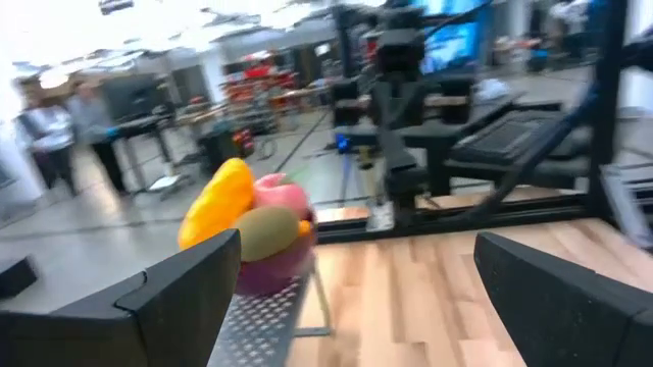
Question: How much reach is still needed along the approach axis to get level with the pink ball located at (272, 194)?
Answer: About 0.246 m.

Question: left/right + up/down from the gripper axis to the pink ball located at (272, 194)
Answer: Move the gripper 0.074 m to the left and 0.078 m down.

